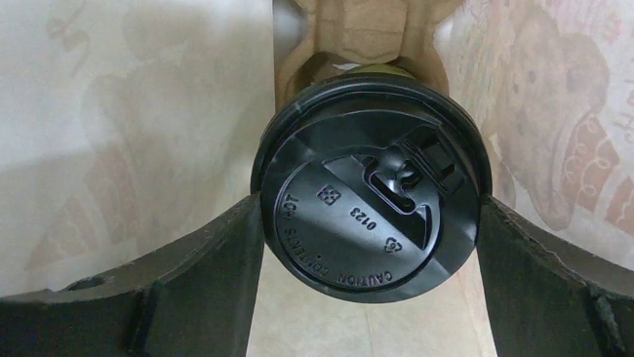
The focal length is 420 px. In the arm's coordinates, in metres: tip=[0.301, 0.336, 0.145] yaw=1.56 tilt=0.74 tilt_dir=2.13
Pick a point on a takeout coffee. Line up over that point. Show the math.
Takeout coffee: at (372, 189)
Where the gripper would land: (370, 203)
Error right in the image ≈ -0.004 m
Error up in the image ≈ 0.011 m
Image right, in the arm's axes = (cos(yaw), sin(yaw)) = (cos(1.56), sin(1.56)) = (0.011, 1.000)
Image up, in the arm's axes = (-sin(yaw), cos(yaw)) = (-1.000, 0.011)
Move = error right × image right + error up × image up = -0.004 × (0.011, 1.000) + 0.011 × (-1.000, 0.011) = (-0.011, -0.004) m
Goal = tip + move = (0.301, 0.336) + (-0.011, -0.004) = (0.290, 0.332) m
Length of the move = √((-0.011)² + (-0.004)²) = 0.012 m
Lined up already (within 0.02 m)? 0.012 < 0.02, so yes
